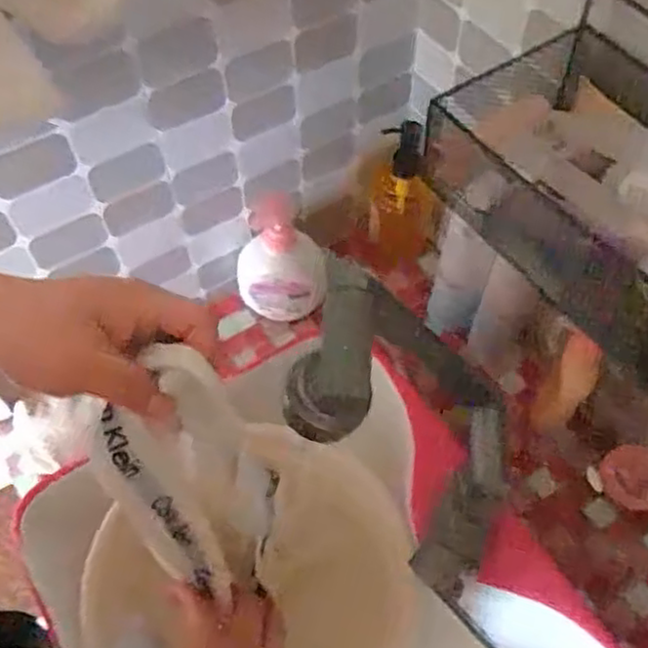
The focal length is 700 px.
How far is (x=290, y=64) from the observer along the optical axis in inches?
26.12

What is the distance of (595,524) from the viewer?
73.9 centimetres

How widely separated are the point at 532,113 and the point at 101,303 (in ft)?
1.317

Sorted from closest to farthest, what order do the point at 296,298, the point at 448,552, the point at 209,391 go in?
the point at 209,391 → the point at 448,552 → the point at 296,298

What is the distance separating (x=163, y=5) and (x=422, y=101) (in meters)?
0.329

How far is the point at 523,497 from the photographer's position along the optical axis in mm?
773

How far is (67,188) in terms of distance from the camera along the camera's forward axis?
0.631 metres

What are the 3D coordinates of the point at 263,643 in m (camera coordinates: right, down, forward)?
(-0.043, 0.226, 0.504)

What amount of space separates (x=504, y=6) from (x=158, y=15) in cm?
29.6

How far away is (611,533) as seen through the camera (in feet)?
2.391

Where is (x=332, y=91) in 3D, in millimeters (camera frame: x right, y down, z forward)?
(8, -241, 718)

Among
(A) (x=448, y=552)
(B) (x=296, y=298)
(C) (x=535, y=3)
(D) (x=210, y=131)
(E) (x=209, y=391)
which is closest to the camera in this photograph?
(E) (x=209, y=391)

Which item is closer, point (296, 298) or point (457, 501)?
point (457, 501)

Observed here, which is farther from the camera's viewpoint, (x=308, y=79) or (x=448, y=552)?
(x=308, y=79)

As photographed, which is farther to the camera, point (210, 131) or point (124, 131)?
point (210, 131)

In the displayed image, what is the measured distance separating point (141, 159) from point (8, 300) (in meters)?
0.339

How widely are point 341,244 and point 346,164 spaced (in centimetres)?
9.7

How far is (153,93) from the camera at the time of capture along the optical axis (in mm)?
602

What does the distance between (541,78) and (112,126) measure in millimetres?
378

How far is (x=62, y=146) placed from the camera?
591 millimetres

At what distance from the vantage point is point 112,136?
614 millimetres

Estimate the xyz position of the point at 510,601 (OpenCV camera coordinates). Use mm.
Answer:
(147, 218, 559)

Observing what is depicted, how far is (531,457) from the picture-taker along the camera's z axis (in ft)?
2.542
